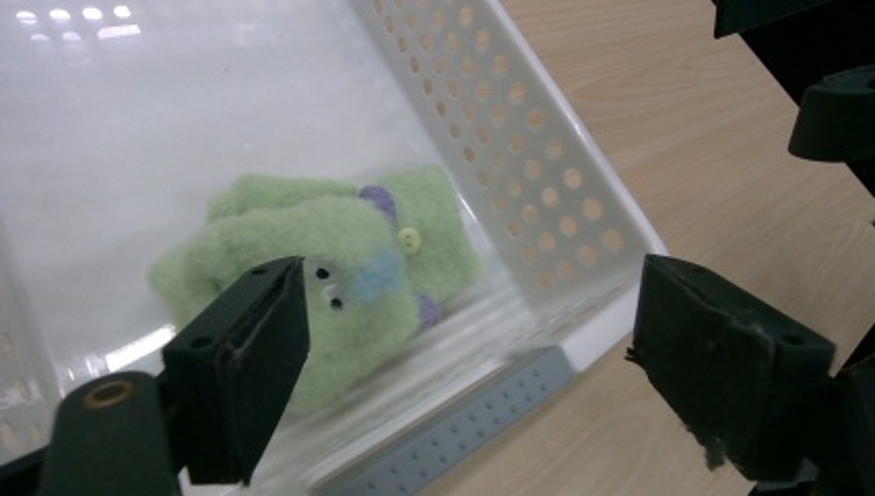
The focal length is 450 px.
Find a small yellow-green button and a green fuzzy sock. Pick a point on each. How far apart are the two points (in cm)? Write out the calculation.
Small yellow-green button: pixel (409, 234), depth ≈ 18.3 cm
Green fuzzy sock: pixel (378, 284), depth ≈ 15.7 cm
Difference in the image plane ≈ 2.0 cm
Depth difference = 18.3 − 15.7 = 2.6 cm
Total distance = √(difference in the image plane² + depth difference²) = √(2.0² + 2.6²) = 3.3 cm
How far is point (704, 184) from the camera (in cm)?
33.0
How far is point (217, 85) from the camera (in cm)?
22.0
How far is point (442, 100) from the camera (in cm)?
23.6
